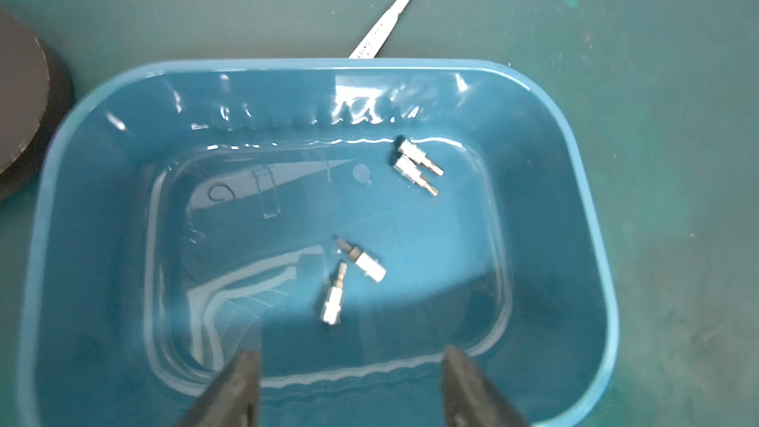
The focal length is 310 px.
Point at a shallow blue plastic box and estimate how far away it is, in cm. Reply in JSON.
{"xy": [214, 164], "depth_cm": 18.6}
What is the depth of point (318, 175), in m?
0.193
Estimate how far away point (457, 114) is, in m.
0.190
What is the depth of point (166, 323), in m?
0.165
